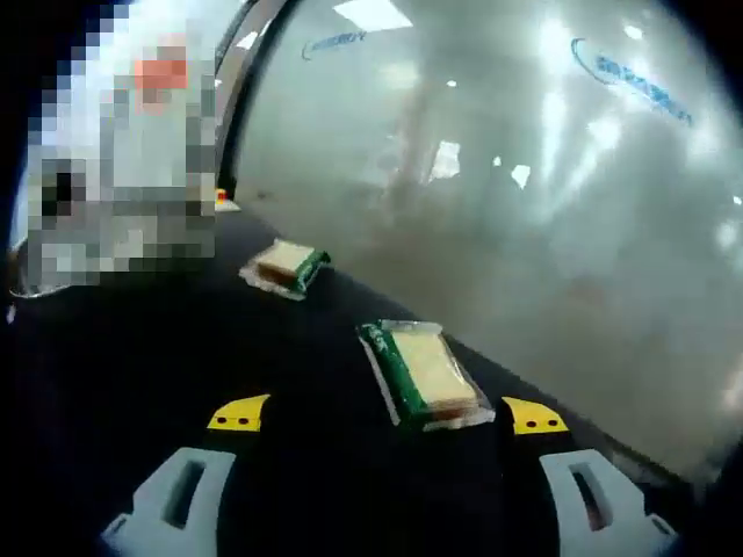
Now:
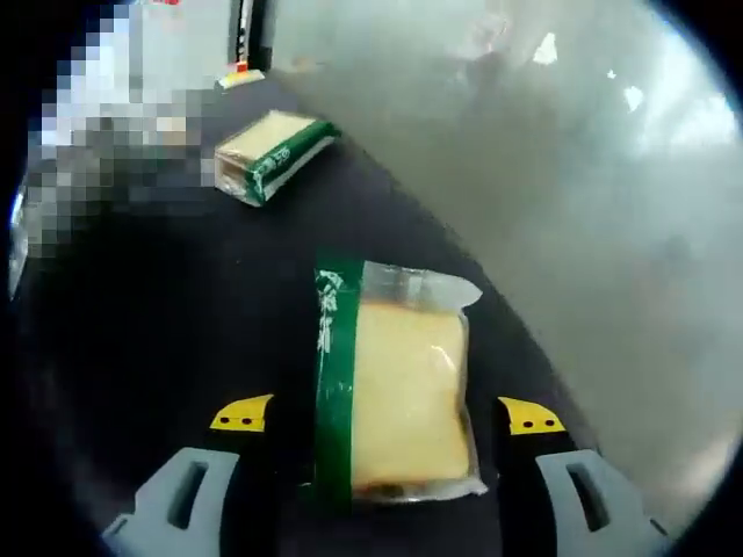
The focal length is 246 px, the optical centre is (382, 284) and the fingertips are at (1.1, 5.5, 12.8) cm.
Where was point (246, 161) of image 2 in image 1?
[286, 270]
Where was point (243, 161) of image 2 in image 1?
[284, 270]
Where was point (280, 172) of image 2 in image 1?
[307, 279]
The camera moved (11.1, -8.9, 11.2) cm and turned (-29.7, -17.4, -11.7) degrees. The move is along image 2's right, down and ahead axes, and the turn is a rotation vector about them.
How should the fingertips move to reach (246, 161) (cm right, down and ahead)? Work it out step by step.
Match in image 1: (286, 270)
Lens distortion: too large to triangulate
Estimated depth: about 17.9 cm
Right of the camera: about -12.4 cm
Down from the camera: about -11.2 cm
Offset = (right, down, depth) - fingertips = (-12.4, -11.2, 17.9) - (1.1, 5.5, 12.8) = (-13.5, -16.7, 5.1) cm
Between the fingers? no
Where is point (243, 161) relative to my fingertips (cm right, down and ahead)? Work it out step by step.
Match in image 1: (284, 270)
Lens distortion: too large to triangulate
Estimated depth: about 17.9 cm
Right of the camera: about -12.9 cm
Down from the camera: about -11.3 cm
Offset = (right, down, depth) - fingertips = (-12.9, -11.3, 17.9) - (1.1, 5.5, 12.8) = (-14.0, -16.8, 5.1) cm
Between the fingers? no
